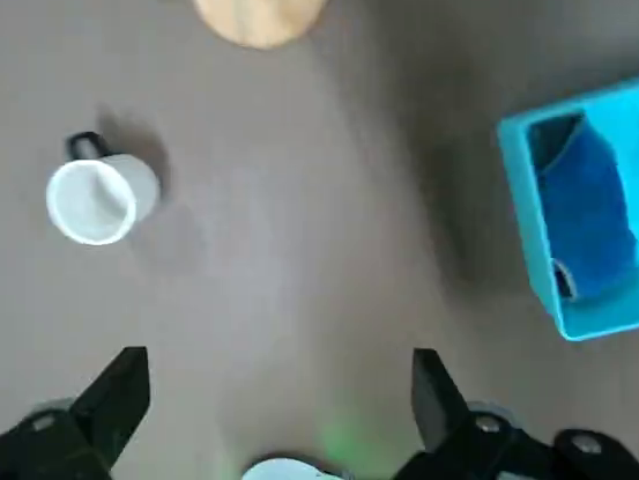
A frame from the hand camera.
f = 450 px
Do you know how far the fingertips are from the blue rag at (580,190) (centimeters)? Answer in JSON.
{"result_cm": 44.6}

